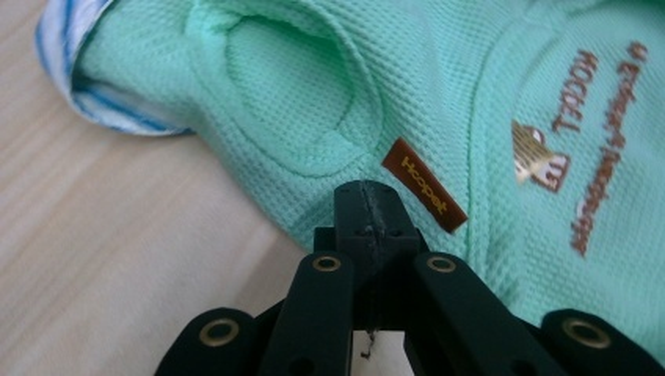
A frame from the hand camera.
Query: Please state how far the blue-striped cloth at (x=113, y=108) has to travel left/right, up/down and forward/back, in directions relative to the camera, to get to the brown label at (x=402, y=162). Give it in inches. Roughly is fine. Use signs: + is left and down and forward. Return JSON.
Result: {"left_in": -4, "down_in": 1, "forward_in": -1}
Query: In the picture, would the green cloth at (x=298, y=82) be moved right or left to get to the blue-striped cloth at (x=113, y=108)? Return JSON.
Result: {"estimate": "left"}
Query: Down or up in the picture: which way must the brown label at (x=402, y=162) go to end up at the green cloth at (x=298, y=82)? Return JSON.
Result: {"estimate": "up"}
